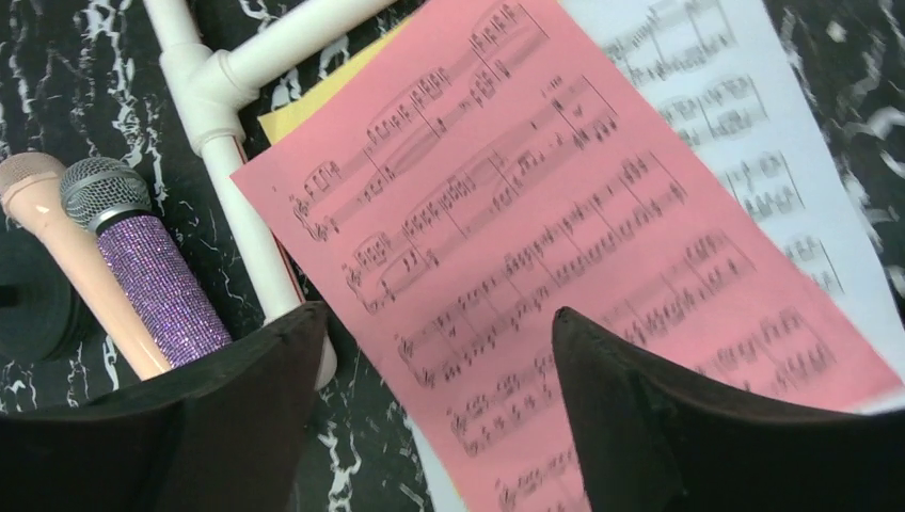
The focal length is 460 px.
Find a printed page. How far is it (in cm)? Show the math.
Pixel: (485, 194)
Edges: (413, 417), (701, 162)
Apparent size = sqrt((701 - 413)**2 + (417 - 162)**2) = 385 px
Actual size ~ 21.0 cm
Depth = focal length * actual size / apparent size = 460 * 21.0 / 385 = 25.1 cm
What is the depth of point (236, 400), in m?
0.087
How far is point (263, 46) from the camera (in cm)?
27.8
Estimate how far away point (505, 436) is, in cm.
25.9
